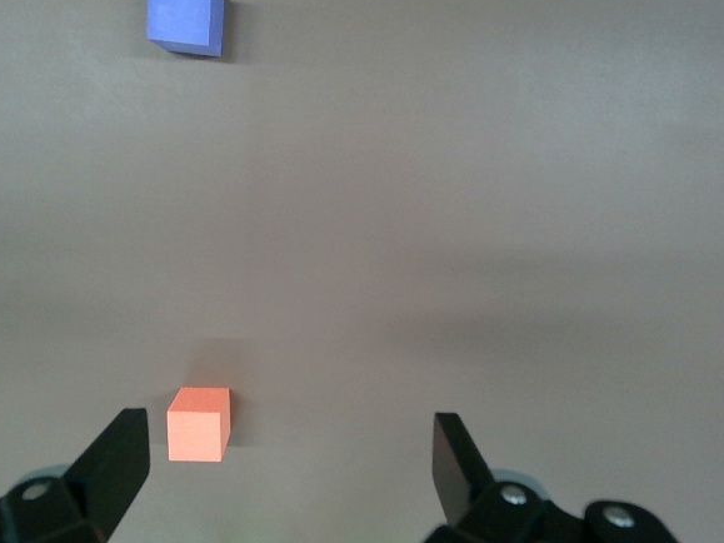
Q1. Horizontally speaking, does the small matte sky-blue cube at column 186, row 4 need to move left or right to be in the middle of the image?
Options: right | left
A1. right

Q2. In which horizontal direction in the image should the gripper be moved to line up with the orange block at column 200, row 411?
Options: right | left
A2. left

Q3. For reaching the small matte sky-blue cube at column 186, row 4, does the orange block at column 200, row 411 go up or down in the picture?
Options: up | down
A3. up

Q4. Would the gripper's fingertips be past the orange block at column 200, row 411 after a 21 centimetres push forward?
Options: No | Yes
A4. No

